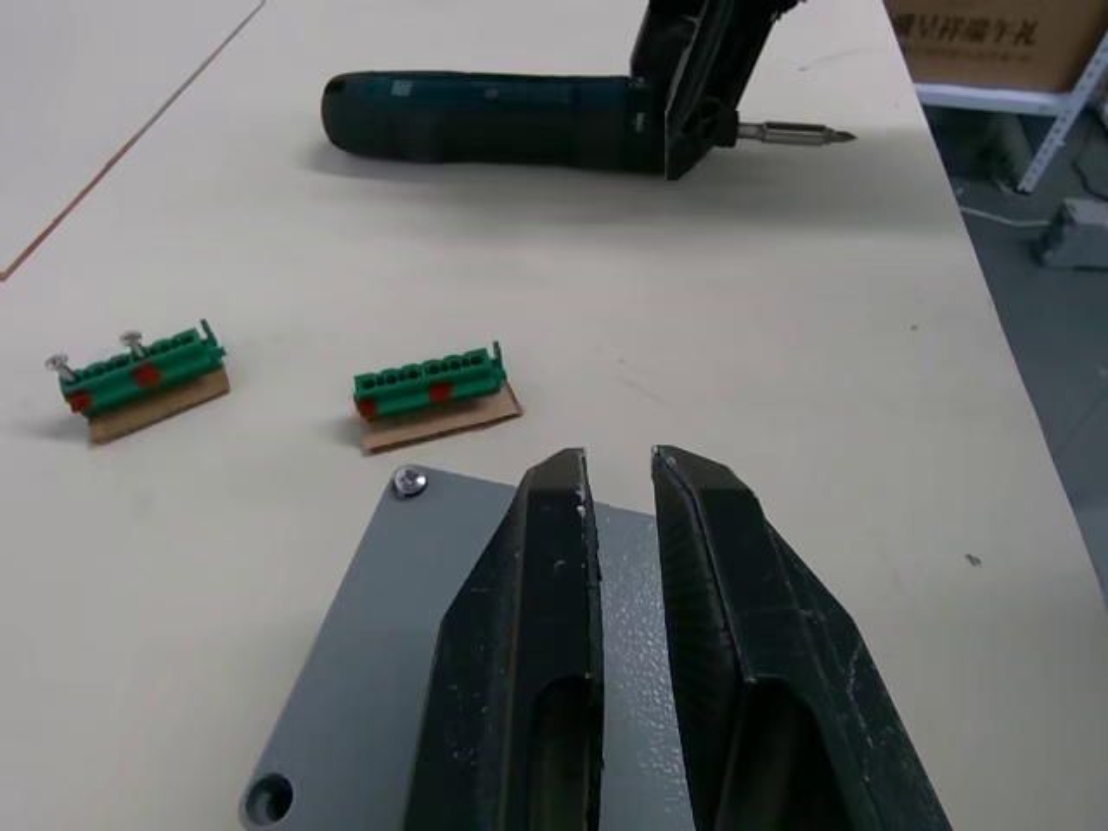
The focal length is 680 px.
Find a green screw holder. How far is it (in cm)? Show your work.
Position in the image: (475, 373)
Edges: (356, 401), (502, 365)
Span in pixels = sqrt((502 - 356)^2 + (401 - 365)^2) = 150 px
Actual span ≈ 4.7 cm
Distance = focal length * actual span / span in pixels = 680 * 4.7 / 150 = 21.3 cm
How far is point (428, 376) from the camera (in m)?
0.213
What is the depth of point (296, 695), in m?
0.121
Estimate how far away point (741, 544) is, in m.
0.071
